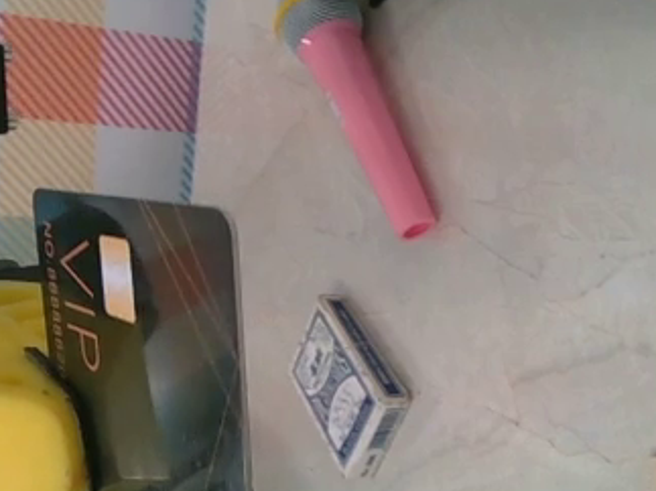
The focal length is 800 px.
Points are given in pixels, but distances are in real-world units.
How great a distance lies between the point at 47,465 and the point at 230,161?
0.540 metres

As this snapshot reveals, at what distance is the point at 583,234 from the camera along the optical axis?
33.6 cm

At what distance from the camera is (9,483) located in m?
0.118

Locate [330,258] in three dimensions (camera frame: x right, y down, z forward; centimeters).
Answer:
(0.1, 0.9, 50.9)

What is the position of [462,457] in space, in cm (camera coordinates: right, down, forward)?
(6.6, 10.5, 39.7)

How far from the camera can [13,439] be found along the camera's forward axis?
11.8 centimetres

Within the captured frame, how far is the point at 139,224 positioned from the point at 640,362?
0.852 ft

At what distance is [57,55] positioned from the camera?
702 mm

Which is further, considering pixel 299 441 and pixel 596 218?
pixel 299 441

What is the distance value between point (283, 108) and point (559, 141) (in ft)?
0.862

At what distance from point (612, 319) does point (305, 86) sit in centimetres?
28.7

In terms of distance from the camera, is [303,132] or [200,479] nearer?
[200,479]

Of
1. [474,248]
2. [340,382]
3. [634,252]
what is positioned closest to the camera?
[634,252]

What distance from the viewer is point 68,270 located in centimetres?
11.4

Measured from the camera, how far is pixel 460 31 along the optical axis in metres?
0.406

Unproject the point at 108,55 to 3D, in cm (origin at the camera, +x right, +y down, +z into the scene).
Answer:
(-20.2, -17.4, 72.6)

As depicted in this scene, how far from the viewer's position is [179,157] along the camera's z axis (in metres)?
0.774

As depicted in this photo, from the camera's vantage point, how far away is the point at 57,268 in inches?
4.57

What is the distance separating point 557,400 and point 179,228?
28.6 centimetres

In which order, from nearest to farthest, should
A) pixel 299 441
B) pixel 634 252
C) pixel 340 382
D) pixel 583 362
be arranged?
pixel 634 252
pixel 583 362
pixel 340 382
pixel 299 441

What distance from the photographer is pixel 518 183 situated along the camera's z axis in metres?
0.368

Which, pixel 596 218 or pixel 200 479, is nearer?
pixel 200 479

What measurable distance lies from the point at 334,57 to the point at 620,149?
180mm
